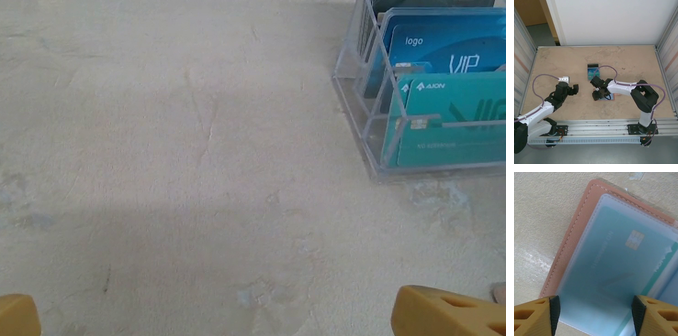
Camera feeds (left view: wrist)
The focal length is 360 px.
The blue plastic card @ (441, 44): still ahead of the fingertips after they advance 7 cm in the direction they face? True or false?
True.
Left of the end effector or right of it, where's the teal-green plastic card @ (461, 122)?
right
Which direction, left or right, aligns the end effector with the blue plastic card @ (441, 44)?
right
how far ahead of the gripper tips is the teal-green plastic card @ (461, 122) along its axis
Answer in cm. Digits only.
14.7
